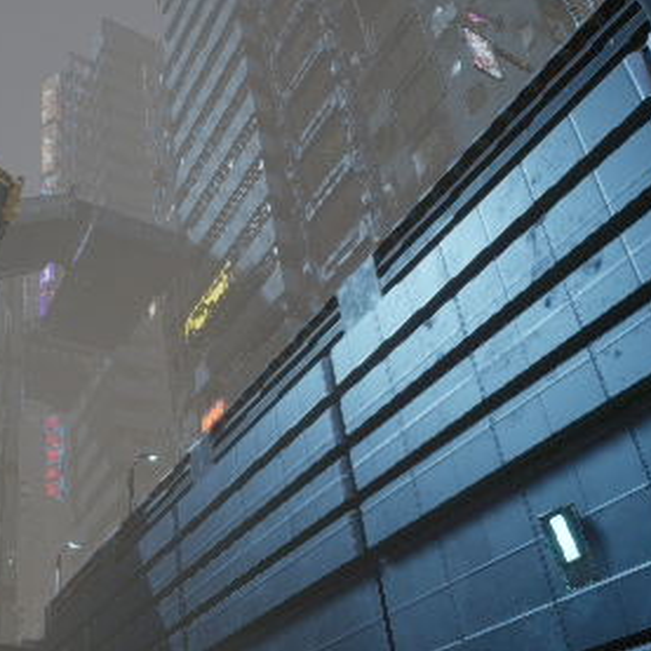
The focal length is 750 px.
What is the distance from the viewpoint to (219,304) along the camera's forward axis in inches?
1556

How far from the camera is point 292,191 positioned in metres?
38.1

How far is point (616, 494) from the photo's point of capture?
7725 mm

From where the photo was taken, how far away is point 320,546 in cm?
1135

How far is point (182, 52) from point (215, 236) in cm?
1684

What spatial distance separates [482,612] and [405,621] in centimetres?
142

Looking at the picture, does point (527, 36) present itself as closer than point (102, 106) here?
Yes

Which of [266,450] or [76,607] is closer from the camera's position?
[266,450]

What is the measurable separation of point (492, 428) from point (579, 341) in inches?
56.2

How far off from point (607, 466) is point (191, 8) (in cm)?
5256

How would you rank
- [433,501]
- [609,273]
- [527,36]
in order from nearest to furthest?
[609,273] < [433,501] < [527,36]

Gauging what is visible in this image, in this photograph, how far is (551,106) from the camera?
34.5 feet

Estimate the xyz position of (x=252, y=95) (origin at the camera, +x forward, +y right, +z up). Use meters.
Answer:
(42.81, -3.91, 11.57)

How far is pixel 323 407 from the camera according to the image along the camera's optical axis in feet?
40.8

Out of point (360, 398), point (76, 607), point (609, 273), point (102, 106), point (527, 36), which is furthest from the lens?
point (102, 106)

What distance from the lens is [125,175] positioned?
73.5 m

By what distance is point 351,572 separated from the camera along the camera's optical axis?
10.9 m

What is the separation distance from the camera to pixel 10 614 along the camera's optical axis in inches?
1723

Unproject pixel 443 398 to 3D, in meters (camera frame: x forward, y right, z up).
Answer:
(9.99, 1.54, -1.01)

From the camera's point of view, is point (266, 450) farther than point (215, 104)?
No

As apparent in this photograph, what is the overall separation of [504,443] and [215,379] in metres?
31.4

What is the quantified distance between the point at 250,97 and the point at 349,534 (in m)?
35.5

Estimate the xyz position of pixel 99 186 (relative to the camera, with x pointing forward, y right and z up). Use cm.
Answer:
(7361, -2111, 1222)
